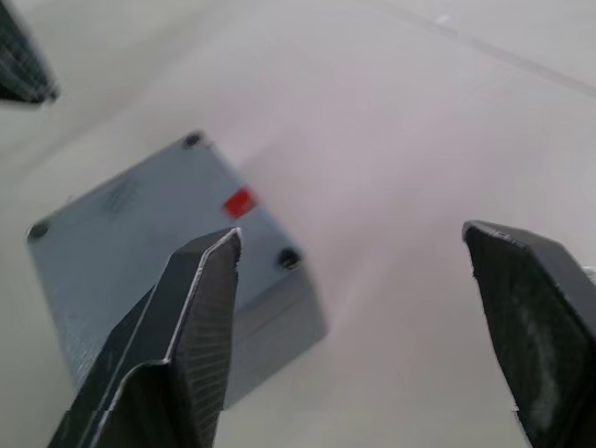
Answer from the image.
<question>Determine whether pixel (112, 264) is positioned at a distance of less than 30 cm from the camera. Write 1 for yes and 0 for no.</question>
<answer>1</answer>
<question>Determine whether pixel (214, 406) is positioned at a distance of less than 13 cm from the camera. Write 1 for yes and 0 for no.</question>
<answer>1</answer>
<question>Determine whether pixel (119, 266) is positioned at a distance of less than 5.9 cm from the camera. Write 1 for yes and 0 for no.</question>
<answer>0</answer>
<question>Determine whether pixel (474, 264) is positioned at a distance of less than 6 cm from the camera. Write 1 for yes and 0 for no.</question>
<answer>0</answer>
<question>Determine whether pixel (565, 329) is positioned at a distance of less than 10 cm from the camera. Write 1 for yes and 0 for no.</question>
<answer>1</answer>
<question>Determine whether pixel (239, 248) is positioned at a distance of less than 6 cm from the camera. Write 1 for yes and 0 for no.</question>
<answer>0</answer>
